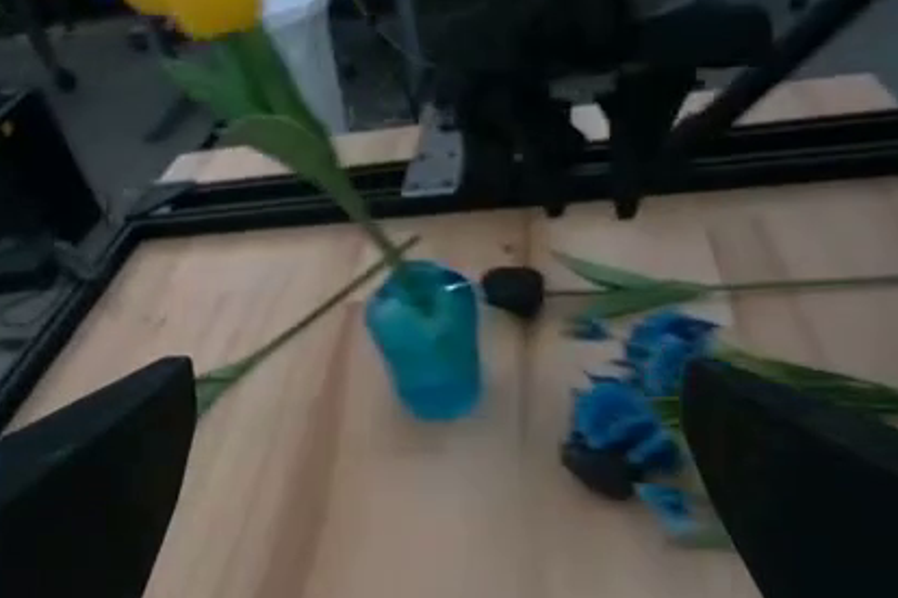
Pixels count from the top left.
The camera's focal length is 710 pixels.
The gap between the jaw tips and the teal vase at [424, 334] is about 30 cm.
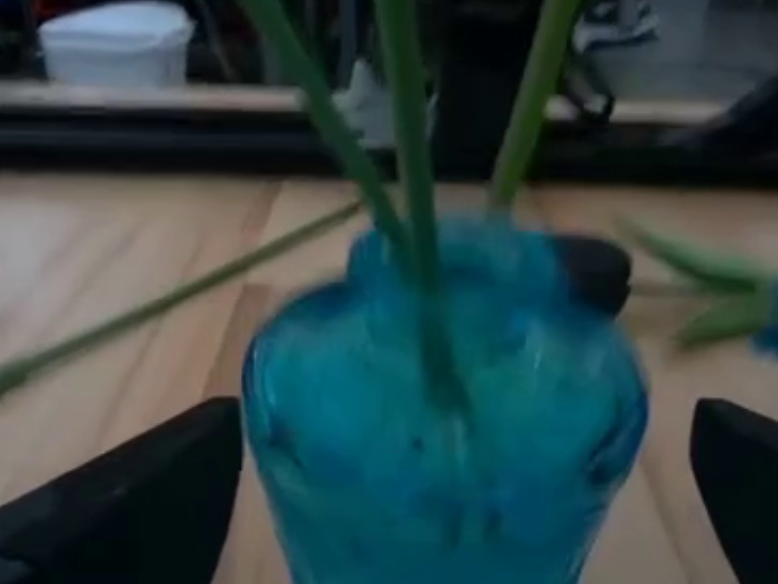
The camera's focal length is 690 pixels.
The gap between the jaw tips and the teal vase at [439, 501] is about 2 cm.
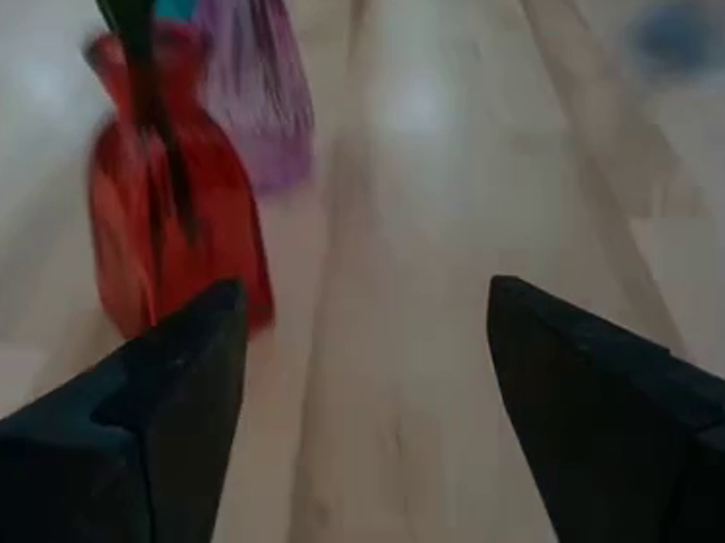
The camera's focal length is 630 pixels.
The gap between the jaw tips and the red vase at [167, 245] is about 11 cm.
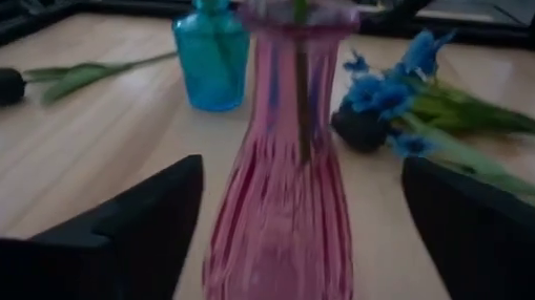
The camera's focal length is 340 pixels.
The gap between the jaw tips and the teal vase at [210, 34] is about 20 cm.
